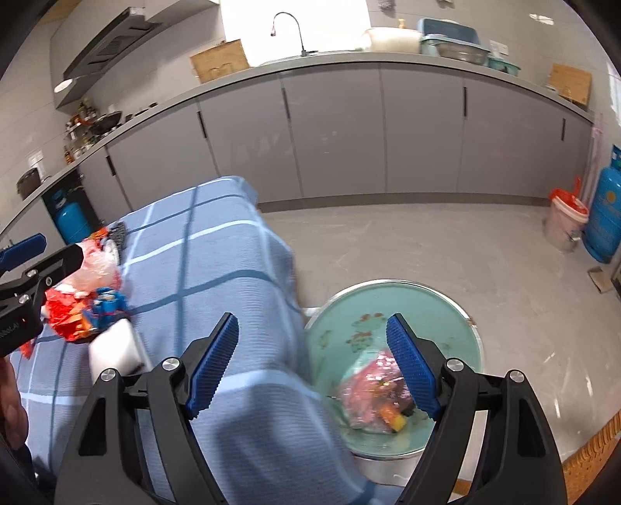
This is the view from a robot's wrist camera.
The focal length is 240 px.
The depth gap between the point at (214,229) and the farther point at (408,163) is 73.6 cm.
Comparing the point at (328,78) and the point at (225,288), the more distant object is the point at (328,78).
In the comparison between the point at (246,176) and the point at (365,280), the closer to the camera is the point at (365,280).
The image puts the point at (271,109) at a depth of 92.5 cm.
